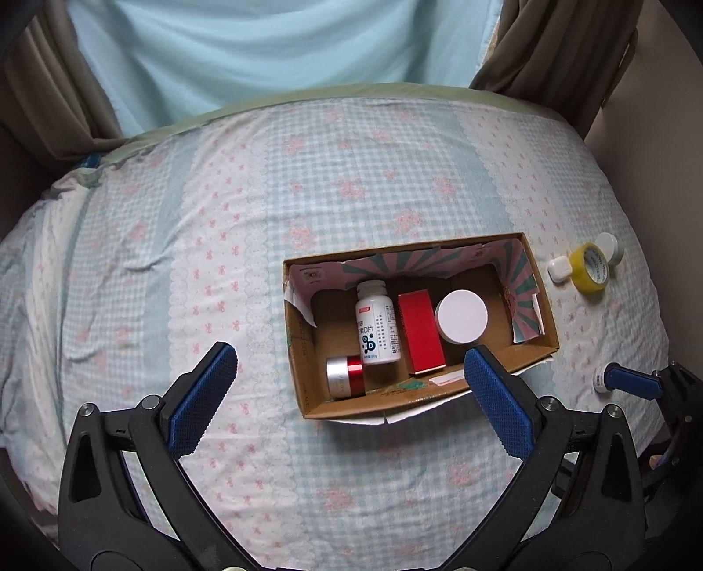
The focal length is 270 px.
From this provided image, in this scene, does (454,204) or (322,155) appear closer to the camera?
(454,204)

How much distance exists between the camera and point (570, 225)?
43.1 centimetres

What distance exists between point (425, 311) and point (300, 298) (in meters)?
0.156

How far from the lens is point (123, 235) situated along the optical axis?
16.28 inches

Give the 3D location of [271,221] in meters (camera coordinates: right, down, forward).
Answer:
(-0.131, -0.078, 0.422)

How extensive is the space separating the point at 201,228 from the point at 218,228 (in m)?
0.036

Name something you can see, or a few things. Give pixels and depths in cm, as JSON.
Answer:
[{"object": "cardboard box", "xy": [534, 281], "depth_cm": 29.5}, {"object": "bedspread", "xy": [184, 246], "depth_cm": 40.5}]

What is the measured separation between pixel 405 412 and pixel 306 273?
19.5cm

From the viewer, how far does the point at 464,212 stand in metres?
0.431

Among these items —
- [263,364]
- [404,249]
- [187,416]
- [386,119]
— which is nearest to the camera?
[187,416]

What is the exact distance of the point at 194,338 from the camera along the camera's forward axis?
0.350 m

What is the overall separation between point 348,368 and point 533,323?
0.252 meters

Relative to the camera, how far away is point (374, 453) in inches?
11.71

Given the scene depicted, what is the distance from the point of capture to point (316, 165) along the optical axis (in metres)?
0.465

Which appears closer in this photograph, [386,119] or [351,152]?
[351,152]

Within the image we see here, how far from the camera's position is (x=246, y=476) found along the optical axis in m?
0.277

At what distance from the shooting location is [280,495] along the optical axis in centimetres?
26.8

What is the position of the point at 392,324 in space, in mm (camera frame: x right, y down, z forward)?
(49, 68, 325)
